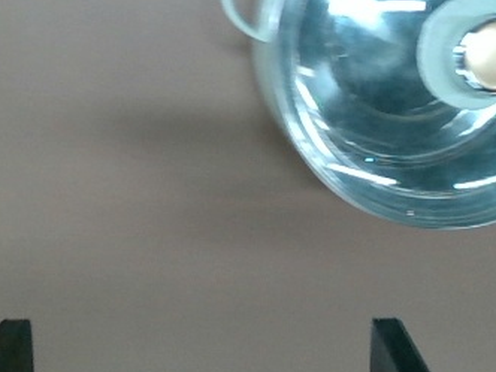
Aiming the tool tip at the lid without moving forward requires 12.8 centimetres to the right and 7.9 centimetres up.
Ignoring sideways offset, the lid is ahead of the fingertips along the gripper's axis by 15.9 centimetres.
